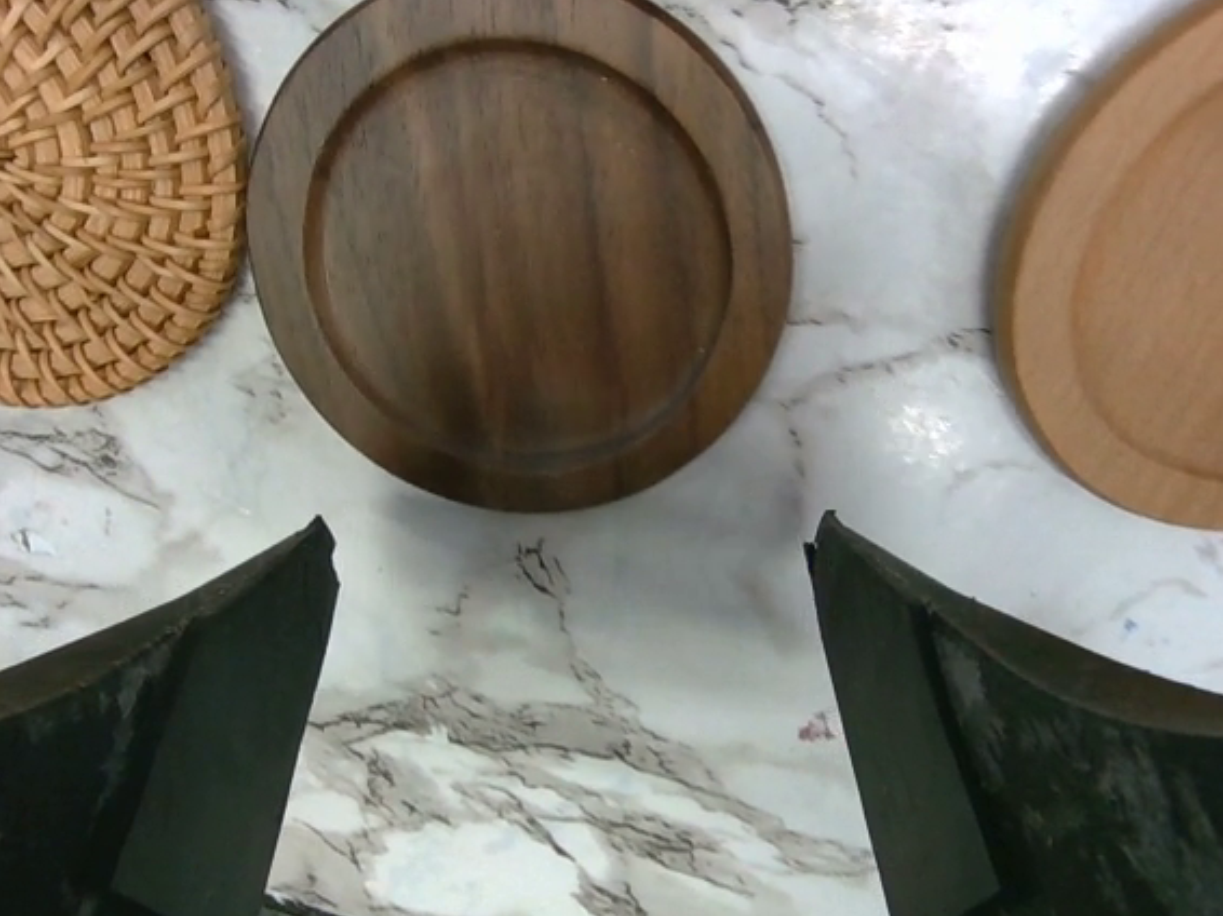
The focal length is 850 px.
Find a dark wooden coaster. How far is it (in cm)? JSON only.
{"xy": [521, 238], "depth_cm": 13.6}
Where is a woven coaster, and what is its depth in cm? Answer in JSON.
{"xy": [78, 150], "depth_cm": 13.6}
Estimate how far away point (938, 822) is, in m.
0.094
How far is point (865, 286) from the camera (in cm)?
14.0
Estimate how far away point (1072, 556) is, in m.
0.158
